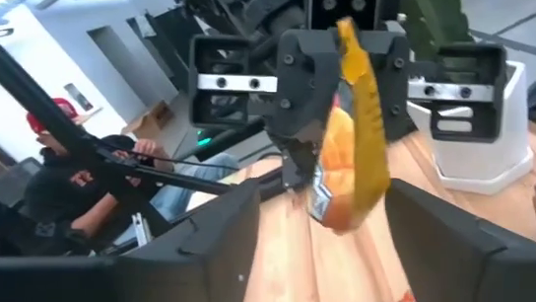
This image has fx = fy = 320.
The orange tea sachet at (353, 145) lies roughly 2.6 cm from the fingertips.
